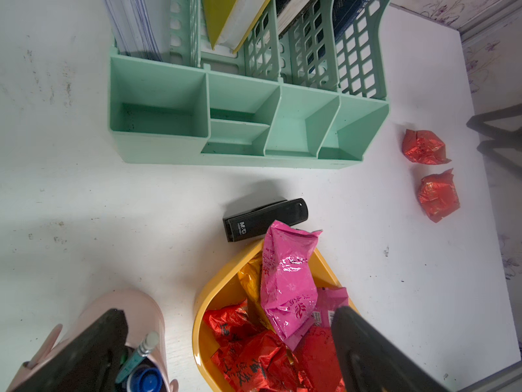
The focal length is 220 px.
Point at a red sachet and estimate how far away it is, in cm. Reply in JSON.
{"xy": [437, 196], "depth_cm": 38.5}
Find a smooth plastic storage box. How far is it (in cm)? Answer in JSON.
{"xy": [298, 108], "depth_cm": 28.4}
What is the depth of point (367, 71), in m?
0.341
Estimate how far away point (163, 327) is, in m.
0.243
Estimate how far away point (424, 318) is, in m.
0.383
